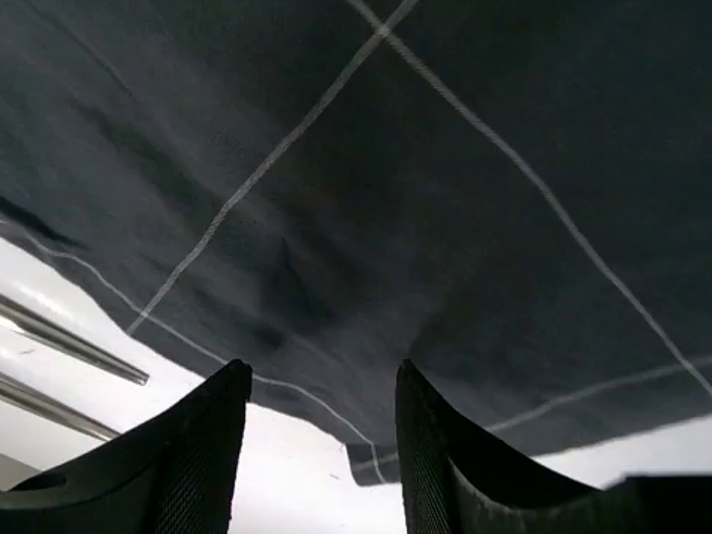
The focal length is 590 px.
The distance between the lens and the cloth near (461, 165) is 102 millimetres.
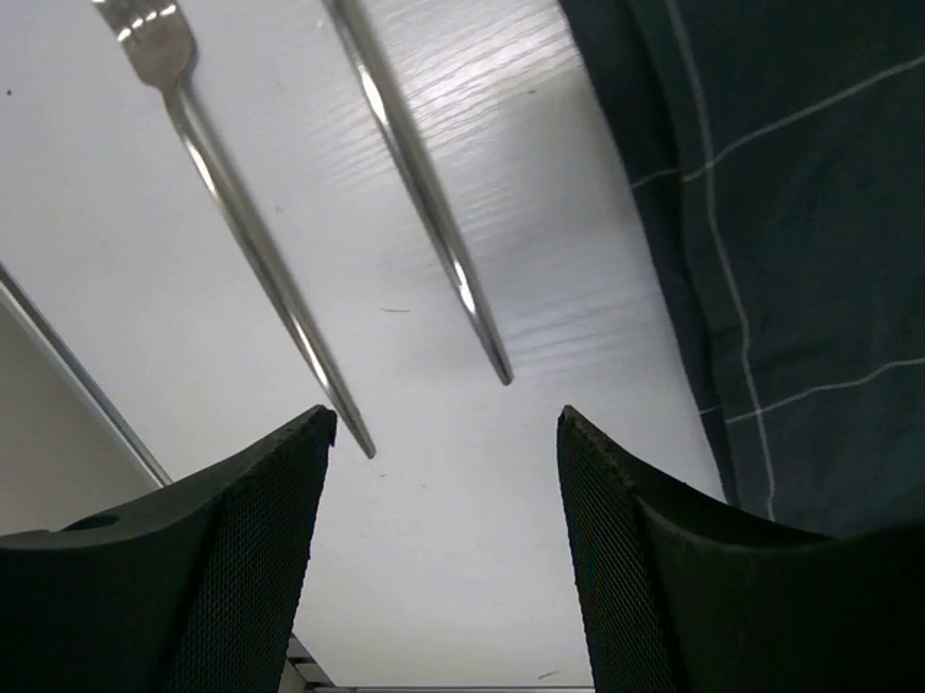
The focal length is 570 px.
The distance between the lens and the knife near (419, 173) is 191 millimetres.
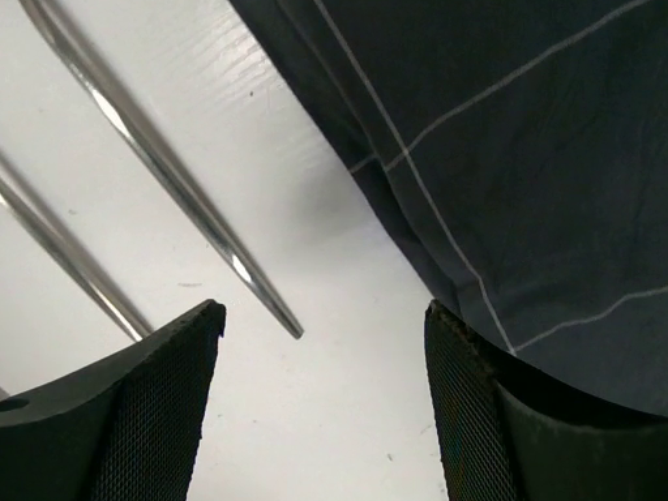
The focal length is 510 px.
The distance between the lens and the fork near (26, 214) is 216 millimetres.
